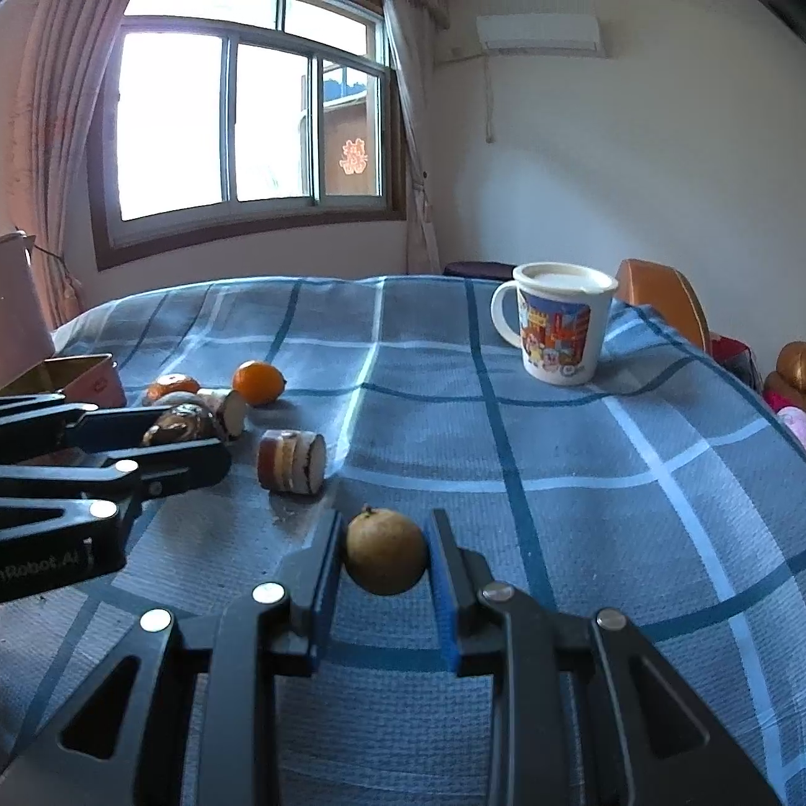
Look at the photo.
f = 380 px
what's the real distance the small tan round fruit near x=387, y=549 to the sliced brown roll near x=292, y=462
A. 32.0 centimetres B. 10.1 centimetres C. 18.0 centimetres
B

Could you tell me the width of the sliced brown roll?
A. 3.7 centimetres B. 0.4 centimetres C. 0.8 centimetres D. 1.8 centimetres
A

Which one is farther, camera-wise: the sliced brown roll or the small tan round fruit?
A. the sliced brown roll B. the small tan round fruit
A

